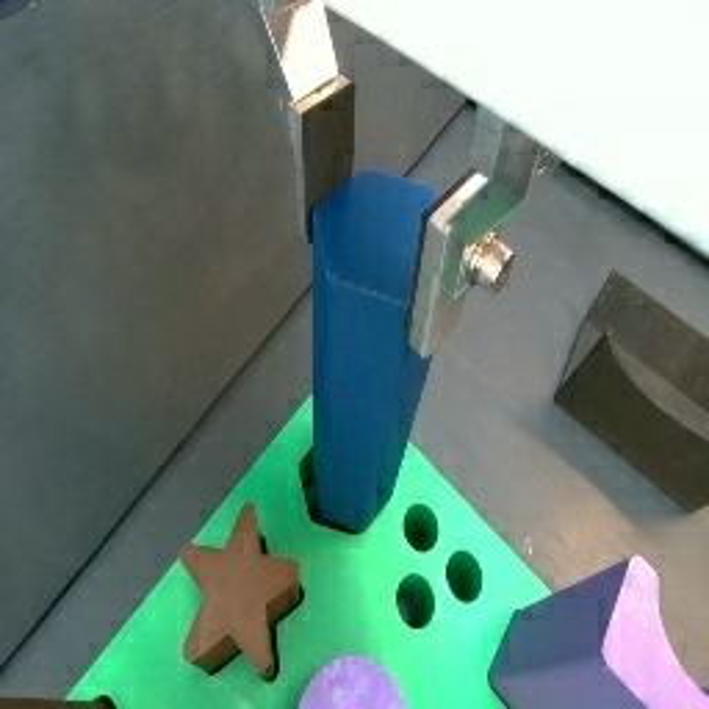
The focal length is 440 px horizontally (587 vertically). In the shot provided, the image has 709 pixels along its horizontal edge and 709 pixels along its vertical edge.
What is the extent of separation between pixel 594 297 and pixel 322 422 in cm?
34.3

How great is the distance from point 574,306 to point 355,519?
29.3cm

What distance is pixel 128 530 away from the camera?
0.954 feet

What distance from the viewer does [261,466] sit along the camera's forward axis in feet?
0.878

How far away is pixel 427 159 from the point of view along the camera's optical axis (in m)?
0.478

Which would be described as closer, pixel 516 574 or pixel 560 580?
pixel 516 574

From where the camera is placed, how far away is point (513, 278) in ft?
1.382

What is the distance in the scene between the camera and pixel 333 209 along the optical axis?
15.6cm

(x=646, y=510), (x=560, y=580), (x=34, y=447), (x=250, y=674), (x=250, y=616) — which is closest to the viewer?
(x=250, y=616)

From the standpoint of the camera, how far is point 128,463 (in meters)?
0.287

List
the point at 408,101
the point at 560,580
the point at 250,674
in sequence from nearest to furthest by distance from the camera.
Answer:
1. the point at 250,674
2. the point at 560,580
3. the point at 408,101

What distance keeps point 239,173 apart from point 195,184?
3.7 cm

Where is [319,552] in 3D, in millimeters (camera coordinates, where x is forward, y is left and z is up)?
(251, 15, -85)

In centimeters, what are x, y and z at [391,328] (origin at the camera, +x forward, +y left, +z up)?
(14.4, -1.5, 0.7)

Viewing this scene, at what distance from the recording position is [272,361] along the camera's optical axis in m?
0.354

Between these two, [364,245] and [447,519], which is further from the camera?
[447,519]

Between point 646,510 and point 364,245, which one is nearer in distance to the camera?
point 364,245

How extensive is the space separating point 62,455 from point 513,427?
32.4 cm

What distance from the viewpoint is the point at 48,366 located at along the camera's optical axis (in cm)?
24.9

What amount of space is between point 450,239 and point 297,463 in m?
0.185

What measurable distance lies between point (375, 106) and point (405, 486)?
10.98 inches

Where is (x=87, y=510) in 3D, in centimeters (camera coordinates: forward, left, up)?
(27.1, 16.3, -7.2)

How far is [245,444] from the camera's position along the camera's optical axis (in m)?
0.325
